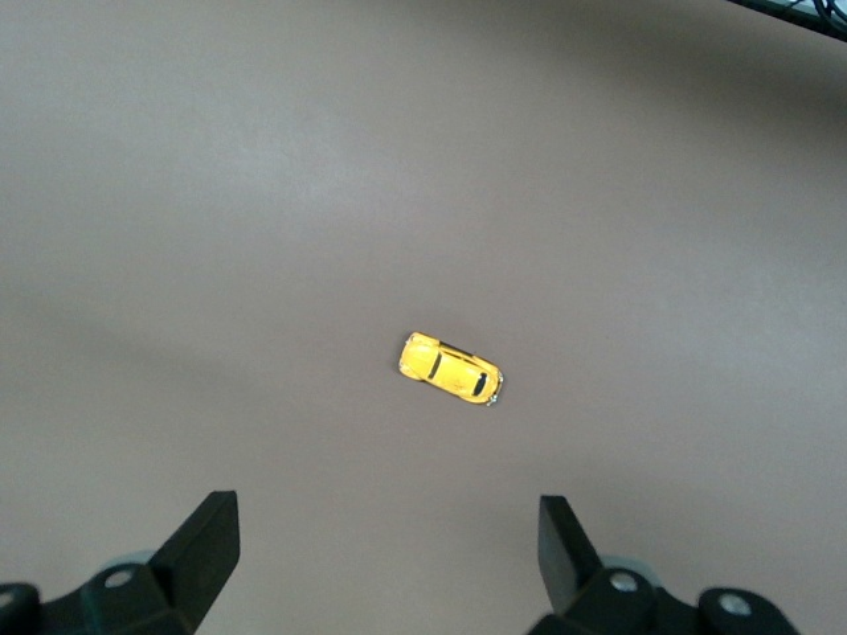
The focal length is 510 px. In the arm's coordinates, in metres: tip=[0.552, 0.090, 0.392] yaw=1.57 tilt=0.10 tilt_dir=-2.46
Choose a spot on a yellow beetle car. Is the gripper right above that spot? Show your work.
Yellow beetle car: at (430, 360)
Going straight down, the gripper lands at: (436, 365)
Offset right in the picture: about -0.006 m
Offset up in the picture: about 0.005 m
Picture right, in the arm's axes = (cos(yaw), sin(yaw)) = (cos(1.57), sin(1.57)) = (0.001, 1.000)
Picture up, in the arm's axes = (-sin(yaw), cos(yaw)) = (-1.000, 0.001)
Move = offset right * picture right + offset up * picture up = -0.006 * (0.001, 1.000) + 0.005 * (-1.000, 0.001) = (-0.005, -0.006) m
New position = tip + move = (0.552, 0.090) + (-0.005, -0.006) = (0.547, 0.084) m
Distance to move = sqrt((-0.005)^2 + (-0.006)^2) = 0.008 m
Lined up (within 0.02 m)? 0.008 < 0.02, so yes
